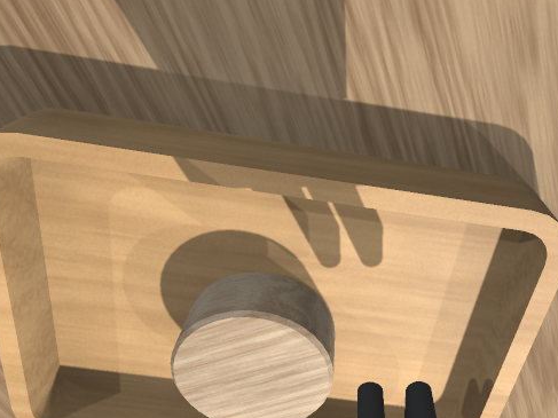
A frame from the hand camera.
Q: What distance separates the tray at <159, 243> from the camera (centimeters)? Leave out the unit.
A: 16.2
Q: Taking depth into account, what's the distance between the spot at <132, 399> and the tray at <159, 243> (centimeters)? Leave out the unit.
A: 7.3
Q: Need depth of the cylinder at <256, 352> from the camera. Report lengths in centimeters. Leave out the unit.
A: 14.9
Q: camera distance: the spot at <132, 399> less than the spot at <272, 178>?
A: no
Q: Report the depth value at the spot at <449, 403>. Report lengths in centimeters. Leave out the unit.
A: 18.1
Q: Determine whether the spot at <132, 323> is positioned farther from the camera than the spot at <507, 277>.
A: yes
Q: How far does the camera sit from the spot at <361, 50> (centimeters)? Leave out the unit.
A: 12.6
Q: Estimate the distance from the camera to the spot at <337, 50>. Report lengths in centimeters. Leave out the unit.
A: 12.7
